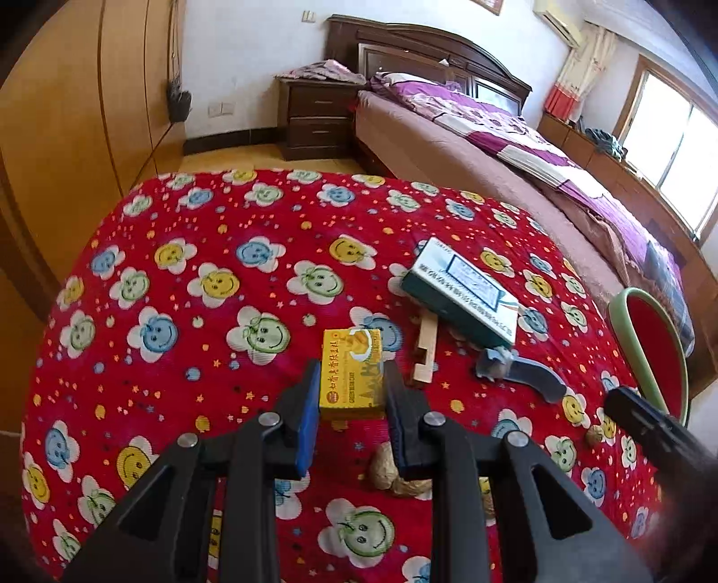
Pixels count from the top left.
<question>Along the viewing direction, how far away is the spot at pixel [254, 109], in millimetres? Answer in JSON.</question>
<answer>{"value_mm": 1380}</answer>
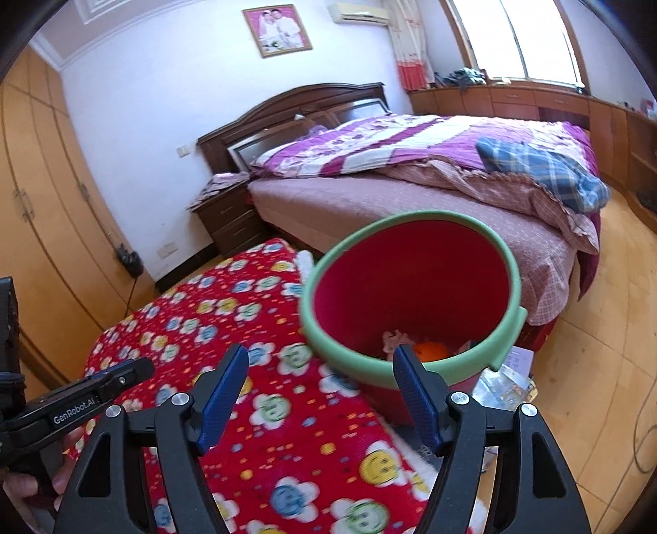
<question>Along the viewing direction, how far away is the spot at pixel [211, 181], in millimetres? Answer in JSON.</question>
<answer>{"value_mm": 1751}</answer>
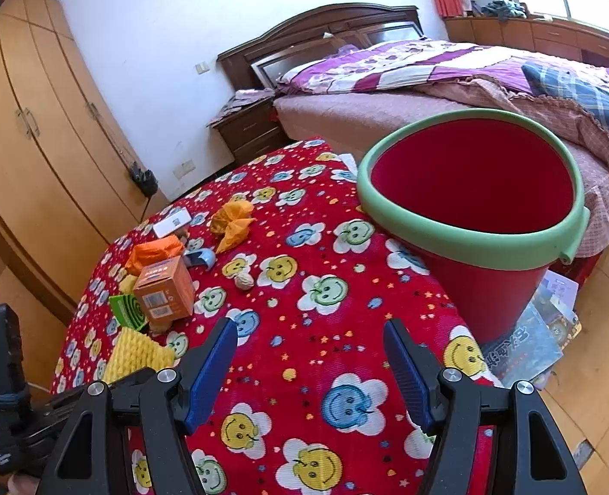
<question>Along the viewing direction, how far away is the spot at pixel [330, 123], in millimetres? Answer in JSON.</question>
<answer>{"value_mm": 1064}</answer>
